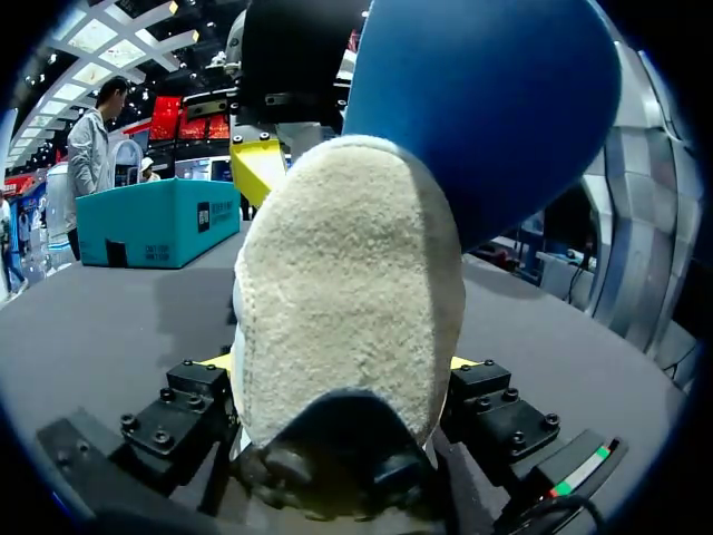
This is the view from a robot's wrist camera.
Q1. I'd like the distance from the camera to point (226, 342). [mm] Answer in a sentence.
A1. Along the camera's viewing axis, point (226, 342) is 161 mm out.

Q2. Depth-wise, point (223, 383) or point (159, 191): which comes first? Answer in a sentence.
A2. Looking at point (223, 383) and point (159, 191), what sits nearer the lens is point (223, 383).

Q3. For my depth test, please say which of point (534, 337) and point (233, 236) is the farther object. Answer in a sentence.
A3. Between point (534, 337) and point (233, 236), the one lying at greater depth is point (233, 236).

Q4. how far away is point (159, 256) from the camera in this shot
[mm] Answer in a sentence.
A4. Relative to the camera, point (159, 256) sits at a depth of 284 mm.

